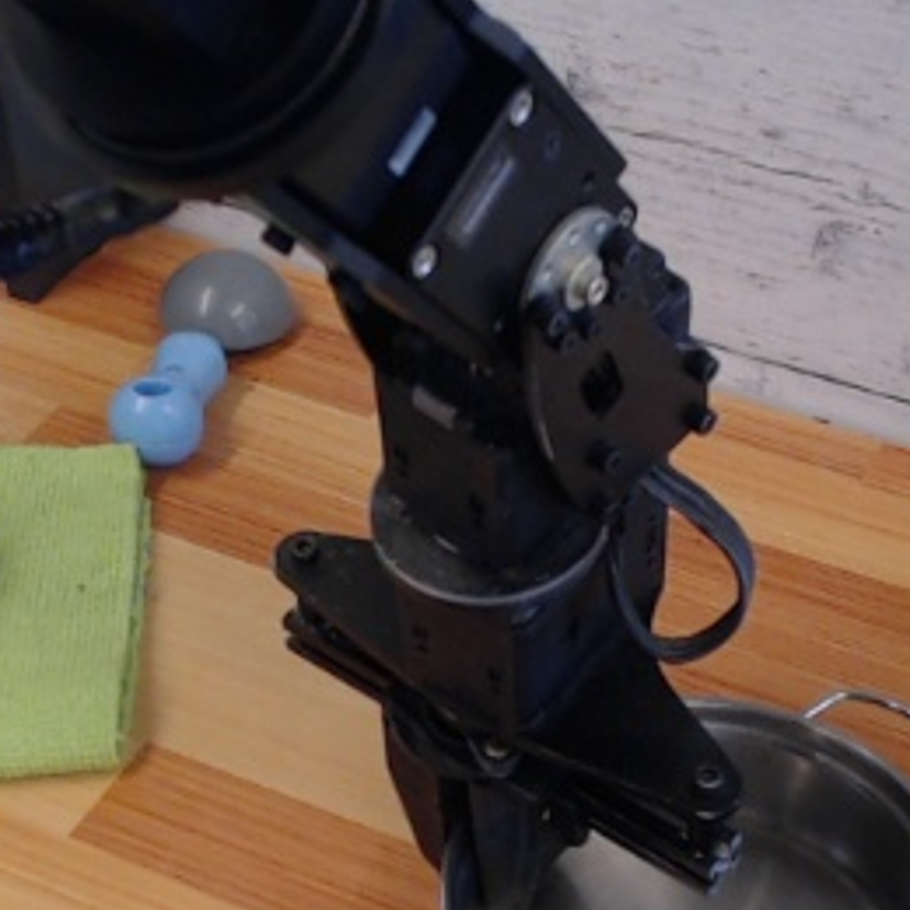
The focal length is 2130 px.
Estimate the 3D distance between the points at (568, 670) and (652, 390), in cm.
7.1
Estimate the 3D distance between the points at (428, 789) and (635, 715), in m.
0.051
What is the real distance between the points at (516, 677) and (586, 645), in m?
0.022
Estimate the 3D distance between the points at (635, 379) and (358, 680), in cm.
12.2
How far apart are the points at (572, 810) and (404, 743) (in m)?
0.034
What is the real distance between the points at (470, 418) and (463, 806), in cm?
13.1
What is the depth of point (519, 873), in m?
0.414
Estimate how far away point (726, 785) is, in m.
0.374
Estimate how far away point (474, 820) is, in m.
0.442
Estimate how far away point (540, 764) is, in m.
0.394
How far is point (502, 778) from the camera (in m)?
0.397
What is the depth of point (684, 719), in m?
0.382
